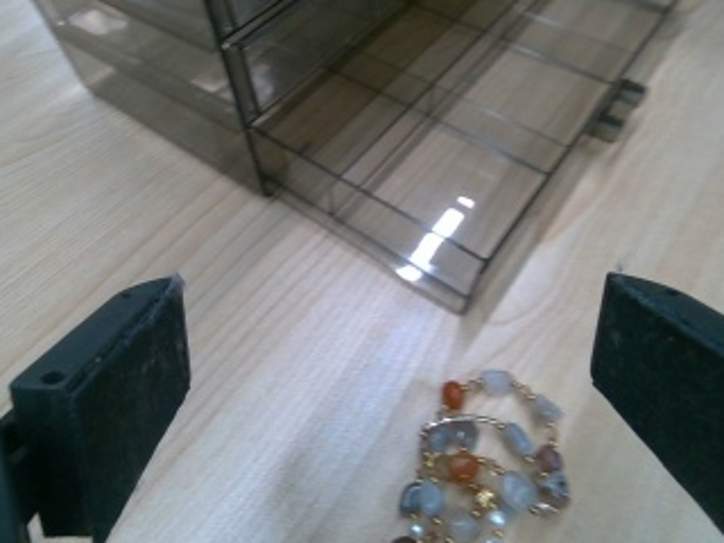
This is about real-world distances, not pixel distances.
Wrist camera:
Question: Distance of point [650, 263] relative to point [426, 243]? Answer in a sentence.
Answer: A string stretched from point [426, 243] to point [650, 263] would measure 84 mm.

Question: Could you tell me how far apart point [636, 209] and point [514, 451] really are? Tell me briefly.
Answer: As the crow flies, point [636, 209] to point [514, 451] is 115 mm.

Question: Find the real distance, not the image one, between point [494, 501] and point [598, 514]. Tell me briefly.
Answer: As the crow flies, point [494, 501] to point [598, 514] is 31 mm.

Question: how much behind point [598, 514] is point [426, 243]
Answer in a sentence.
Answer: Seen from the camera, point [426, 243] lies further off than point [598, 514] by about 51 mm.

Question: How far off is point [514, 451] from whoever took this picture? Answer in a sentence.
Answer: The estimated depth of point [514, 451] from the camera is 155 mm.

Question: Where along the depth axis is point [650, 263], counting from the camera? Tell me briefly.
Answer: Measured from the camera, point [650, 263] is 190 mm away.

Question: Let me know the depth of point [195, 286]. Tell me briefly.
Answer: The camera sees point [195, 286] at a depth of 189 mm.

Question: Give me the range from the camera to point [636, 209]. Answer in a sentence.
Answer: From the viewpoint of this photo, point [636, 209] is 204 mm away.

